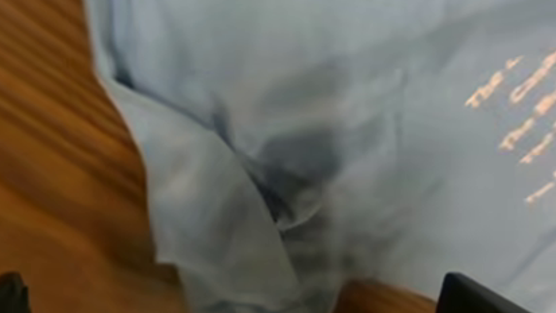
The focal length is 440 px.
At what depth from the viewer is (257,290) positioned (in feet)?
0.830

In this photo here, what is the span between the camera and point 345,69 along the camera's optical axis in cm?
20.1

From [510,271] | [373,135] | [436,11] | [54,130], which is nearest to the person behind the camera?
[54,130]

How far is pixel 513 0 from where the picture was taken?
210 mm

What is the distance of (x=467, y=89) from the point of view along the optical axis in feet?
0.744

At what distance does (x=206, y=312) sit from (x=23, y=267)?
0.332ft

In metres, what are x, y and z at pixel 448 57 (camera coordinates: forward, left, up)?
(0.214, -0.081, 0.047)

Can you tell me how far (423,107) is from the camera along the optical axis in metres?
0.224

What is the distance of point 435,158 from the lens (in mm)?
242

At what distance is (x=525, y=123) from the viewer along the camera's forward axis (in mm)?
249

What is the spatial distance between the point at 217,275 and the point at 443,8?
17.4cm

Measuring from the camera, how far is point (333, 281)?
0.873ft

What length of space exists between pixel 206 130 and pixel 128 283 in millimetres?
96

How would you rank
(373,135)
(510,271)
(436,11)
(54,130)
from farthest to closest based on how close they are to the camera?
(510,271) > (373,135) > (436,11) > (54,130)

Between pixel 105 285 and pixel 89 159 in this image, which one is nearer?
pixel 89 159

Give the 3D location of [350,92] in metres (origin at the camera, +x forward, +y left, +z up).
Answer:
(0.208, -0.033, 0.030)

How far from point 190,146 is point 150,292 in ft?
0.293

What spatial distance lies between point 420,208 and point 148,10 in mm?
182

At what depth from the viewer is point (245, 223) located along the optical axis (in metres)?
0.227

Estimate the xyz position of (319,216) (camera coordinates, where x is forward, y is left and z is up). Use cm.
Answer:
(23.9, -2.2, -3.2)

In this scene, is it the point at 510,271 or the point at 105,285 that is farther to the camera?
the point at 510,271

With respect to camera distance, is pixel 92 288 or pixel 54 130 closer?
pixel 54 130

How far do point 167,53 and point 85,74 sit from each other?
0.112 feet
